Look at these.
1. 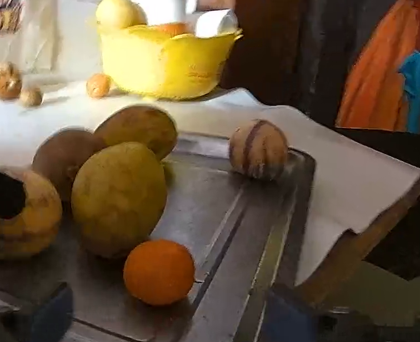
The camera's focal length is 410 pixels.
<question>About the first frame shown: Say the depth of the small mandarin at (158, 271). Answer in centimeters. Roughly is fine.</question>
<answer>Roughly 18 centimetres from the viewpoint.</answer>
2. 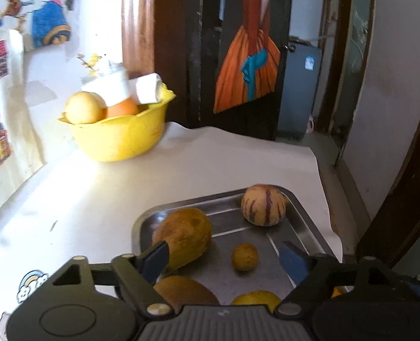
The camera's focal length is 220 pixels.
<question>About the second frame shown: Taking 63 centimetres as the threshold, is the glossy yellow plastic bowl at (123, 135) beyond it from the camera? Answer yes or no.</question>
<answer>No</answer>
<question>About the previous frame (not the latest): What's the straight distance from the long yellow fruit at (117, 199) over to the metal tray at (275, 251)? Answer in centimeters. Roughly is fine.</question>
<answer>It comes to 9 centimetres.</answer>
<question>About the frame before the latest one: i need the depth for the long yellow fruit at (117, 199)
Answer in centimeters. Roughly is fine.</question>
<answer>Maybe 21 centimetres.</answer>
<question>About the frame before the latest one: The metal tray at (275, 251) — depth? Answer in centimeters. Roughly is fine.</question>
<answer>About 22 centimetres.</answer>
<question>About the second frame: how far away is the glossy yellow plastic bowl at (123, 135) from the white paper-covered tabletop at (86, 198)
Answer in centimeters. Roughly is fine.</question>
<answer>11 centimetres</answer>
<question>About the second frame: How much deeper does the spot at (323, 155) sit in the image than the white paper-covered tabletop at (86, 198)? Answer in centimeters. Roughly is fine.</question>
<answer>My estimate is 141 centimetres.</answer>
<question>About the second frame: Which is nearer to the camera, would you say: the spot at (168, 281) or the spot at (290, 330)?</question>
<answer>Pretty sure it's the spot at (290, 330).</answer>
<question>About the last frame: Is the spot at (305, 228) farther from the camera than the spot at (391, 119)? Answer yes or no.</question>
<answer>No</answer>
